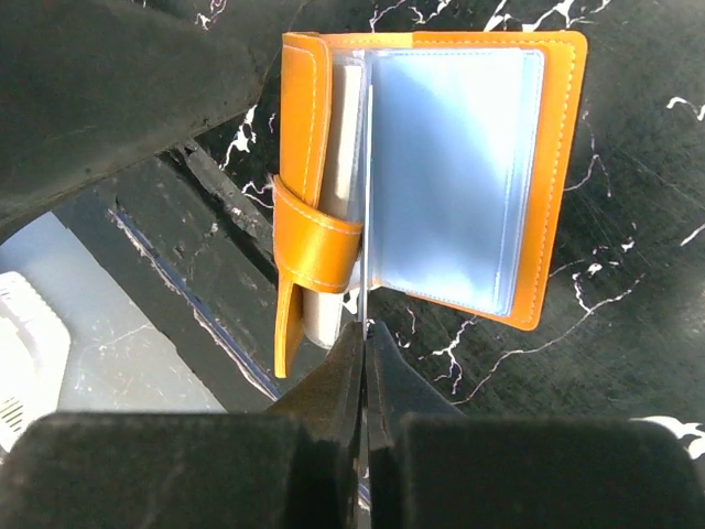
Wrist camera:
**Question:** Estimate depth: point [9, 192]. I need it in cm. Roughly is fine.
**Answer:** Estimated at 11 cm.

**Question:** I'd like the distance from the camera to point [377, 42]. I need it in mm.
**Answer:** Somewhere near 174 mm.

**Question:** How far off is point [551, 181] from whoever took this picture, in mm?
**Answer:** I'd estimate 163 mm.

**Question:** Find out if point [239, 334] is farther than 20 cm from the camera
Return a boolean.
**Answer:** True

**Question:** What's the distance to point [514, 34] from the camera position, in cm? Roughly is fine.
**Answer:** The depth is 15 cm.

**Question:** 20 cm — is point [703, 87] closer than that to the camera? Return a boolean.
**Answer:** True

